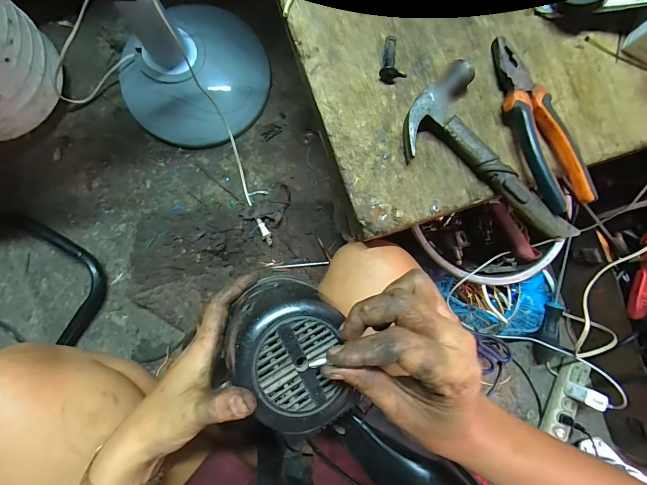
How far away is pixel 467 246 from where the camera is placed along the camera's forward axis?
608 millimetres

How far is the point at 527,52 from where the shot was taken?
353 mm

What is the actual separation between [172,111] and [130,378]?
51.5 cm

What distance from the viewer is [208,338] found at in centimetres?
27.0

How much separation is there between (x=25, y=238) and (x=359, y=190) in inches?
26.82

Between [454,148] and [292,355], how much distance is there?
25.9 centimetres

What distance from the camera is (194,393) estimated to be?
0.763 ft

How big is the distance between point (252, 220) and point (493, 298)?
1.568 feet

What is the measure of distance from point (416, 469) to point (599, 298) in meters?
0.528

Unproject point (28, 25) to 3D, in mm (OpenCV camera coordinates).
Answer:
(-496, -365, 547)

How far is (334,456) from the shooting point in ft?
1.160

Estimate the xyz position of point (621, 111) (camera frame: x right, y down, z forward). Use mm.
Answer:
(322, -142, 352)

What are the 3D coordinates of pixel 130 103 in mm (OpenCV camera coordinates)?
(-385, -278, 649)

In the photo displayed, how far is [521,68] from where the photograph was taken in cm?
33.9

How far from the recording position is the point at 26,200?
0.633m

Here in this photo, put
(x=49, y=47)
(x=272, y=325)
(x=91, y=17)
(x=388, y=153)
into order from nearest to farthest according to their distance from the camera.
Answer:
(x=272, y=325) < (x=388, y=153) < (x=49, y=47) < (x=91, y=17)

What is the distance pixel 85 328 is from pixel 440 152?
2.276 ft

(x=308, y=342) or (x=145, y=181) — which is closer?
(x=308, y=342)

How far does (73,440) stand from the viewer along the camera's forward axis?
10.62 inches

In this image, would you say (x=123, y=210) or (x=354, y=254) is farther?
(x=123, y=210)

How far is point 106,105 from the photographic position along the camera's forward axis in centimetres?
66.1

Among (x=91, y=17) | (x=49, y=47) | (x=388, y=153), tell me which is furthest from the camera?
(x=91, y=17)

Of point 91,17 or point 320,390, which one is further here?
point 91,17
